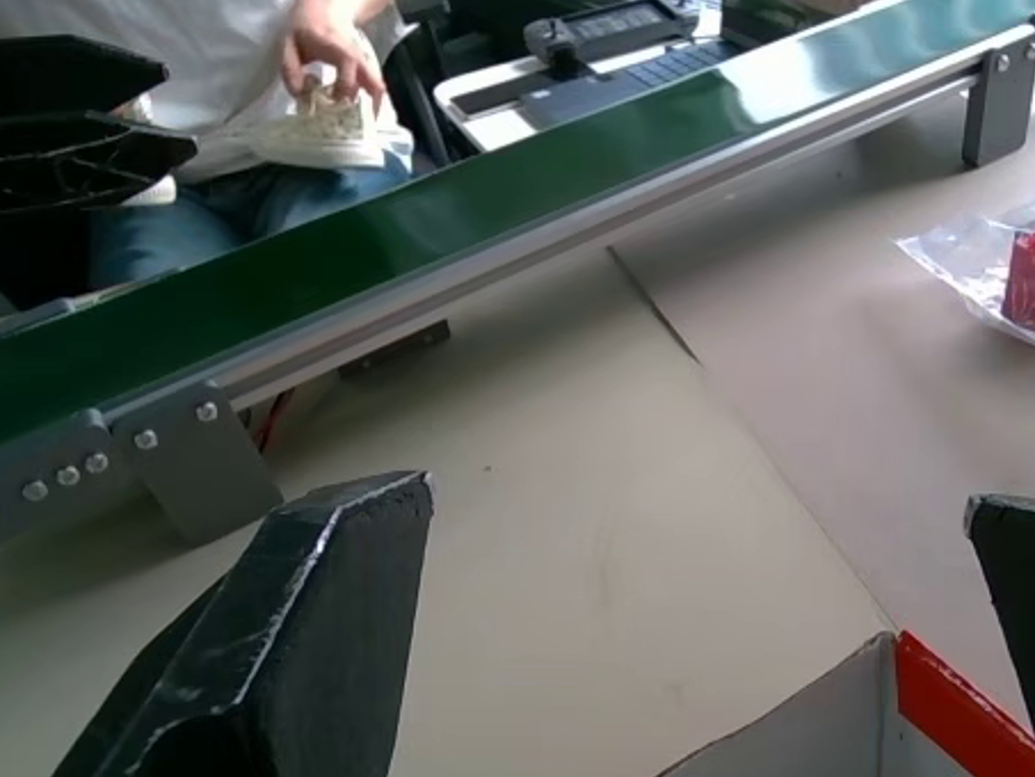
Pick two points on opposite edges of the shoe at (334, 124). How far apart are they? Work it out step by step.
True size ≈ 11.3 cm
Edge pixels: (263, 124), (375, 124)
Size in pixels = 375 - 263 = 112 px
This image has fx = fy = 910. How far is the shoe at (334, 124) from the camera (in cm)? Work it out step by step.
Distance from the camera = focal length * true size / size in pixels = 910 * 11.3 / 112 = 91.8 cm
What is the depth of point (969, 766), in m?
0.17
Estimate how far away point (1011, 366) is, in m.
0.37
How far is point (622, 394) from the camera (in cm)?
39.5
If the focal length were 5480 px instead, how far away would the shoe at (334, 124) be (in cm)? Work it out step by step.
Distance from the camera = focal length * true size / size in pixels = 5480 * 11.3 / 112 = 552.9 cm
